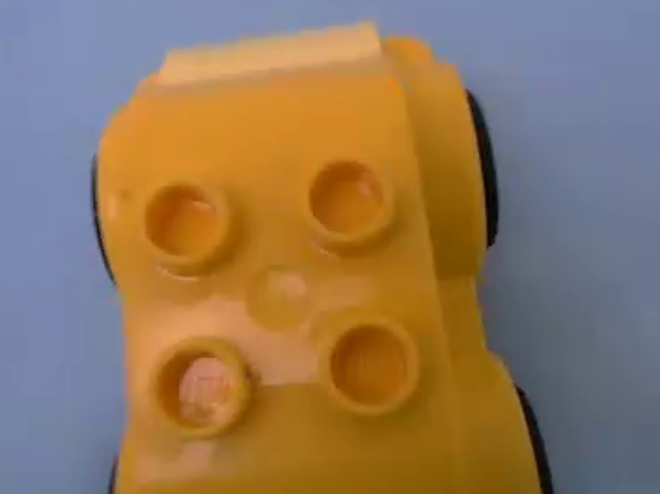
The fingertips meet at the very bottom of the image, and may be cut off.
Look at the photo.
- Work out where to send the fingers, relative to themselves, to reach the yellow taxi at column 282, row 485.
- Left: 0.2 inches, then up: 0.6 inches, then back: 0.5 inches.
